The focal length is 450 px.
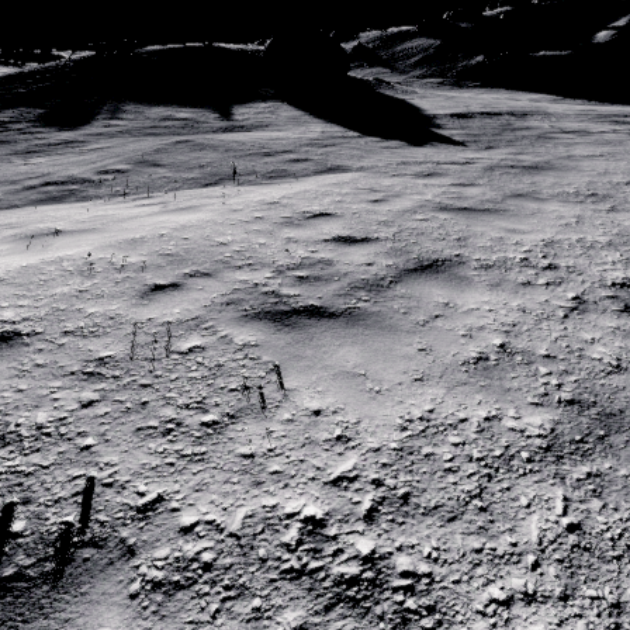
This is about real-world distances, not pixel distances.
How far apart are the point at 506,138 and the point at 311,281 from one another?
39.3 ft

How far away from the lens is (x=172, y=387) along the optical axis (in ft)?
10.2

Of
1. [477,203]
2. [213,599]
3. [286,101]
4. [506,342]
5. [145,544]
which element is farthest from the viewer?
[286,101]

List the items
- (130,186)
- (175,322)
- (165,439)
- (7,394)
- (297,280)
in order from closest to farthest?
(165,439) < (7,394) < (175,322) < (297,280) < (130,186)

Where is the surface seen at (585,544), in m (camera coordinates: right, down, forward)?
(1.26, 1.05, 2.11)

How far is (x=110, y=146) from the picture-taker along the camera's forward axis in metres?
13.5

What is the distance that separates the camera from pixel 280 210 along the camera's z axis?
6633 millimetres

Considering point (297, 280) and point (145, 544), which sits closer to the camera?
point (145, 544)

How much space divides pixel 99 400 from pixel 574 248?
538cm

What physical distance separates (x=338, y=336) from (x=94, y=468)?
1.85m

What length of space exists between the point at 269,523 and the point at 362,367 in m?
1.35

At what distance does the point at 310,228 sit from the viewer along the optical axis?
19.4ft

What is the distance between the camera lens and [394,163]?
10288mm

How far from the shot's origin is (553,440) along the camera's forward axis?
2.68m

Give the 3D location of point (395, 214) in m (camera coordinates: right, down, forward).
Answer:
(1.23, -1.53, 6.54)

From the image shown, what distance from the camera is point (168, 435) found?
2.73 m

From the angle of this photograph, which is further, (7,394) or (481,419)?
(7,394)

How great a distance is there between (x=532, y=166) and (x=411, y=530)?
9.92 metres

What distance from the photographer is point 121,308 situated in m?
4.01

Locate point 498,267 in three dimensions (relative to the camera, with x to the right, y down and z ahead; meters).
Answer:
(2.08, -0.55, 4.88)

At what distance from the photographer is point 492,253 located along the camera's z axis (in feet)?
17.3

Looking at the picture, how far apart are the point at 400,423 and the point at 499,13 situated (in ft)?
291

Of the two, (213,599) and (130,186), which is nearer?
(213,599)
